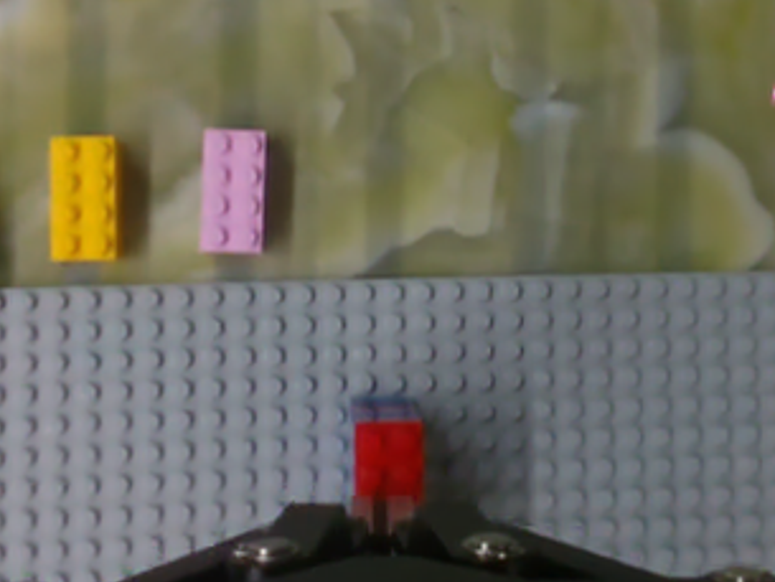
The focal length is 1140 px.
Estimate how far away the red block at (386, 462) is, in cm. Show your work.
True size ≈ 1.6 cm
Opposite edges: (354, 462), (423, 462)
Apparent size = 423 − 354 = 69 px
Depth = focal length × true size / apparent size = 1140 × 1.6 / 69 = 26.4 cm
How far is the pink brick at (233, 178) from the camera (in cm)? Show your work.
True size ≈ 3.1 cm
Opposite edges: (231, 253), (235, 131)
Apparent size = √((235 − 231)² + (253 − 131)²) = 122 px
Depth = focal length × true size / apparent size = 1140 × 3.1 / 122 = 29.0 cm
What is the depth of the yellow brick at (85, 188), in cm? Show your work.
True size ≈ 3.1 cm
Opposite edges: (85, 138), (85, 260)
Apparent size = 260 − 138 = 122 px
Depth = focal length × true size / apparent size = 1140 × 3.1 / 122 = 29.0 cm
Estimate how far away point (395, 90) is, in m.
0.308
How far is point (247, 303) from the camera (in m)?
0.300
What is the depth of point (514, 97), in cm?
31.1
